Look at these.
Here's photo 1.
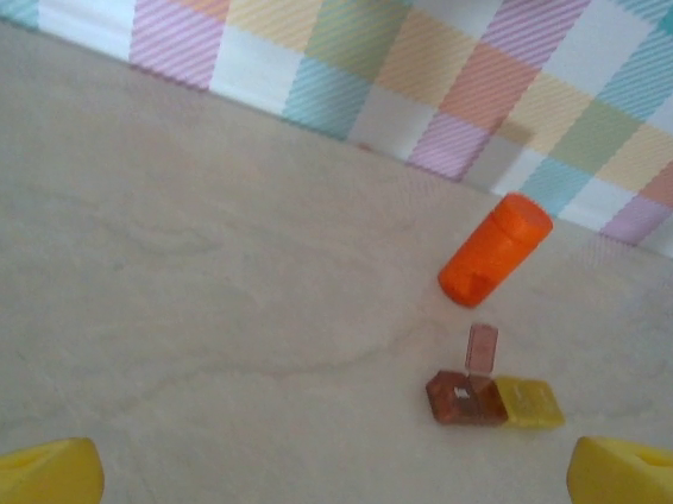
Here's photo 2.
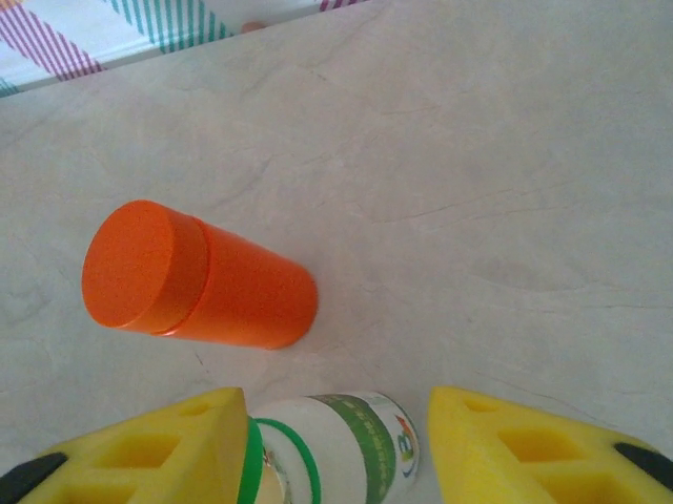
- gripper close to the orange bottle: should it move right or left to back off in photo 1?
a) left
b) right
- a) left
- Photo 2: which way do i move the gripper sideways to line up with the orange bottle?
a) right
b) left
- b) left
